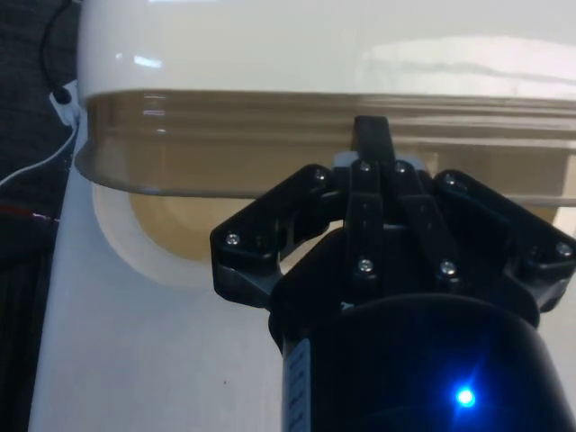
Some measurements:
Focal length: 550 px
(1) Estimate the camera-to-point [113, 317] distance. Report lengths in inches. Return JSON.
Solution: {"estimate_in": 20.9}
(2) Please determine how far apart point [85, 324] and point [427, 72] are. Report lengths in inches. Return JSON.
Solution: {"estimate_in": 16.0}
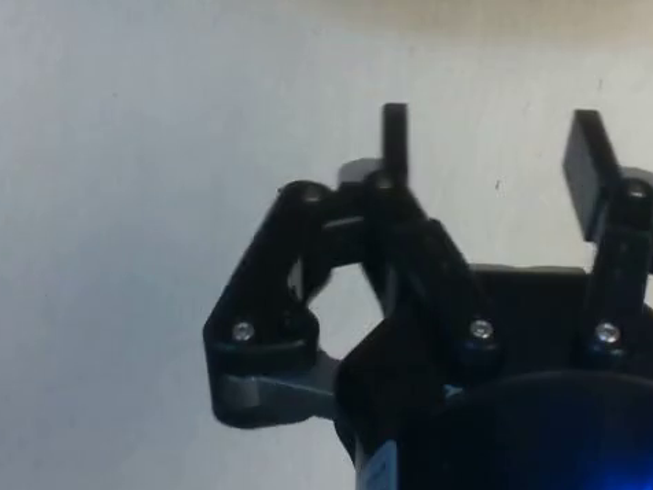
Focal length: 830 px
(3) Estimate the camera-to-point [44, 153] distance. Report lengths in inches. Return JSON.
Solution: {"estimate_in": 17.7}
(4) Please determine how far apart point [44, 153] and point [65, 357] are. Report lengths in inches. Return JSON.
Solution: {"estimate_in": 4.7}
